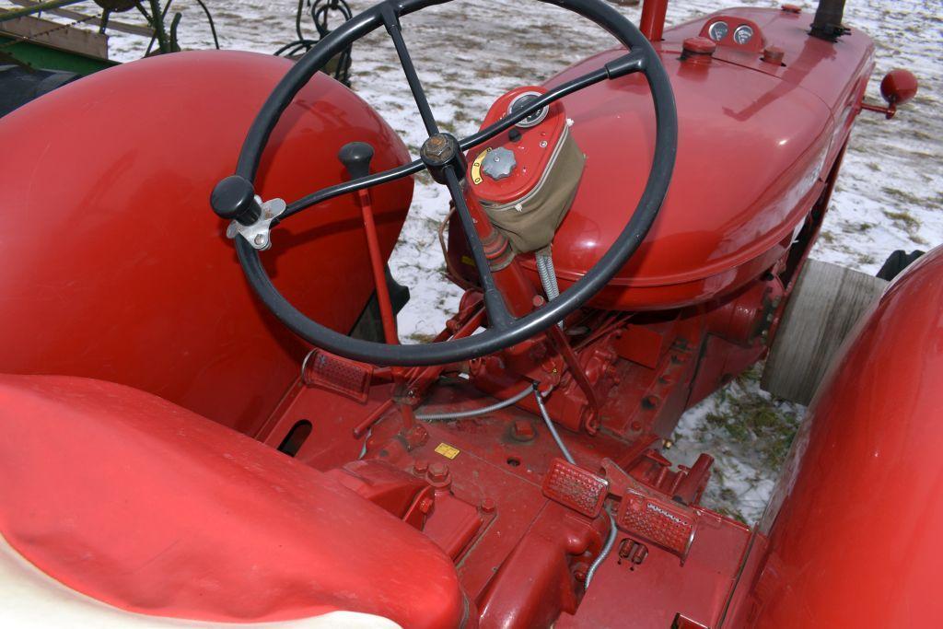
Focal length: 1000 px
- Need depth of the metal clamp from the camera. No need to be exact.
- about 106 cm
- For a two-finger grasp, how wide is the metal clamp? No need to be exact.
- about 5 cm
